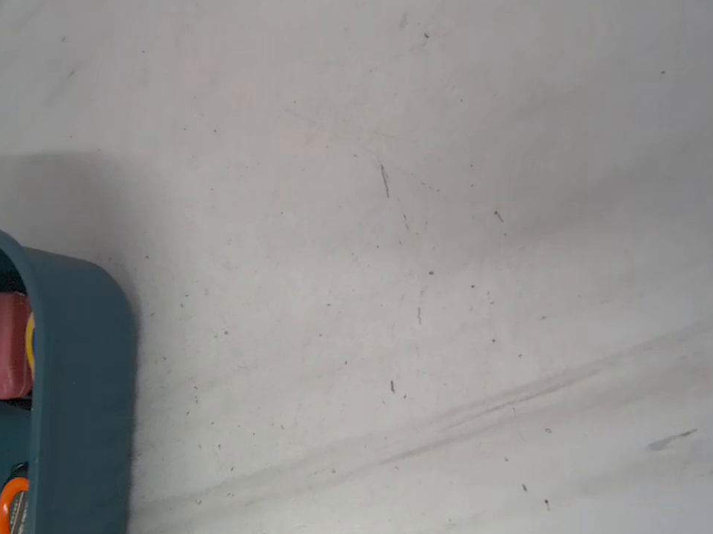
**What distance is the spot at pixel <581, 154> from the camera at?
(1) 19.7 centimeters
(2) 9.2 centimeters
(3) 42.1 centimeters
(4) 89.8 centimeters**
1

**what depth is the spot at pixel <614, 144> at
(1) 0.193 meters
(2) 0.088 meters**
1

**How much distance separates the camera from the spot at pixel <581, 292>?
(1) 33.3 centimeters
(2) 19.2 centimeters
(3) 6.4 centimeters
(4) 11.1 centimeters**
2

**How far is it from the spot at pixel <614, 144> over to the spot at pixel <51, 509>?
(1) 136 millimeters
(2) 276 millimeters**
2

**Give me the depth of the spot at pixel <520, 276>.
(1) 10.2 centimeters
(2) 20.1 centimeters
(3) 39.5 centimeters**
2

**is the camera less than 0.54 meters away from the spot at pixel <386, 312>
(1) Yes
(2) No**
1

